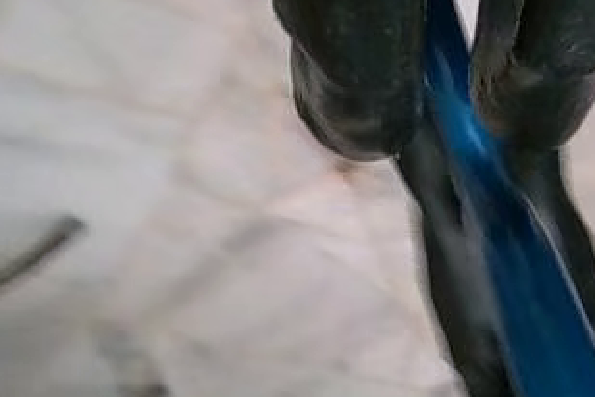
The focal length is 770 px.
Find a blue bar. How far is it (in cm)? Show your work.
Pixel: (559, 388)
Opposite edges: (499, 317), (576, 293)
Span in the image = sqrt((576 - 499)^2 + (317 - 293)^2) = 81 px
Real span: about 1.1 cm
Depth = focal length * real span / span in the image = 770 * 1.1 / 81 = 10.5 cm
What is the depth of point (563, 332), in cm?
9.7
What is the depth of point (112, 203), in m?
1.063
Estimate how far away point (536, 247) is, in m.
0.102
